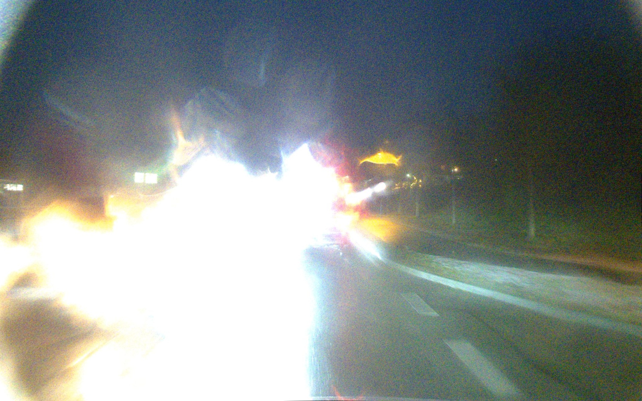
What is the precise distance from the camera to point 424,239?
19.4 metres

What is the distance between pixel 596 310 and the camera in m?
7.24

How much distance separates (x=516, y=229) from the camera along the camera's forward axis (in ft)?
81.2

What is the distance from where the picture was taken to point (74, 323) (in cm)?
625

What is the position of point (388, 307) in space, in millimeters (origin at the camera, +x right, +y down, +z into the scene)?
(917, 1544, 7925)

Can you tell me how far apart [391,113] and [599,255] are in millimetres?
30025

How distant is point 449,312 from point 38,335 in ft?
17.0

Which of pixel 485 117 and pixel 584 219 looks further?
pixel 584 219

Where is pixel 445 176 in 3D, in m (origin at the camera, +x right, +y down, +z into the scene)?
(6.73, -1.12, 30.58)

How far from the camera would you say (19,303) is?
612 cm

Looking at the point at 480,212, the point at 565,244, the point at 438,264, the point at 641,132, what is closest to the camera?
the point at 438,264

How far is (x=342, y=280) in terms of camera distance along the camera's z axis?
1041cm

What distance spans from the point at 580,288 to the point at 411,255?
503 cm

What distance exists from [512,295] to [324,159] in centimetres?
591

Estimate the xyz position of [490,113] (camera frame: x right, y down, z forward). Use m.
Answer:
(5.56, -2.71, 18.34)

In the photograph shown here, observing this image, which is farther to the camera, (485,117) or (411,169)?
(411,169)

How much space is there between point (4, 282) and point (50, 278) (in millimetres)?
471

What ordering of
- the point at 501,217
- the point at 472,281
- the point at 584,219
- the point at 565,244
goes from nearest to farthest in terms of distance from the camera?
the point at 472,281
the point at 565,244
the point at 584,219
the point at 501,217

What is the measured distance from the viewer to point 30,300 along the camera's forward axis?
612 cm

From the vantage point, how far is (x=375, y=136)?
4497cm

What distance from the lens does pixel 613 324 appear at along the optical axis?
6.62 m

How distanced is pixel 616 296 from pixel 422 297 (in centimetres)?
292

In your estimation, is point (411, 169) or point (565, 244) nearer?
point (565, 244)
